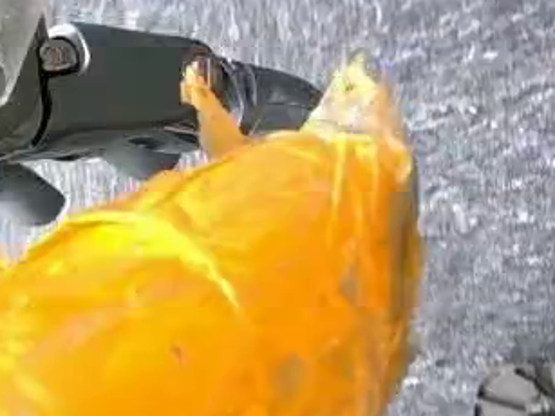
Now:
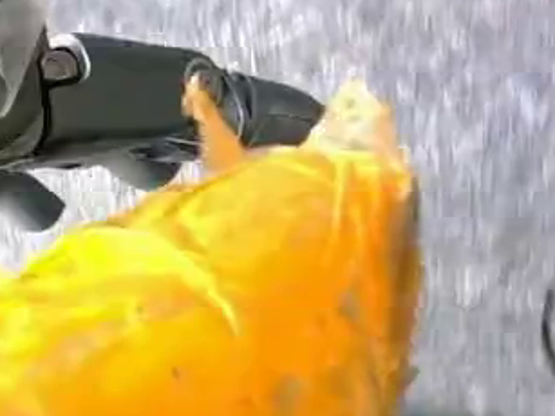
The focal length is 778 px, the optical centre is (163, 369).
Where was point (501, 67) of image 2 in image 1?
[436, 180]
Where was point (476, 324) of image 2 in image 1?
[414, 414]
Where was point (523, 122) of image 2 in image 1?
[456, 226]
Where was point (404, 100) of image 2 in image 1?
hidden
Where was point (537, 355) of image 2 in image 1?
out of view
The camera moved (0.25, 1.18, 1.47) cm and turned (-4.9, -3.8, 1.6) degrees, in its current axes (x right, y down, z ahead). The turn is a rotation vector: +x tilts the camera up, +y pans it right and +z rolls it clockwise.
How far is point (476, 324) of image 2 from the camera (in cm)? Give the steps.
In image 1: (414, 414)
Lens distortion: small
Without the rotation = (414, 414) rotated by (4.9, 3.8, -1.6) degrees = (472, 340)
Parallax in y = 340 - 324 = 16 px
Pixels from centre = 340 - 369 = -29 px
Depth = (focal length * move down - pixels from centre * move ahead) / parallax = (778 * 1.18 - (-29) * 1.47) / 16 = (918.04 - (-42.63)) / 16 = 960.67 / 16 = 60.0 cm
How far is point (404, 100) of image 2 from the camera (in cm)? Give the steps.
In image 1: hidden, so can't triangulate
Depth: about 58.7 cm
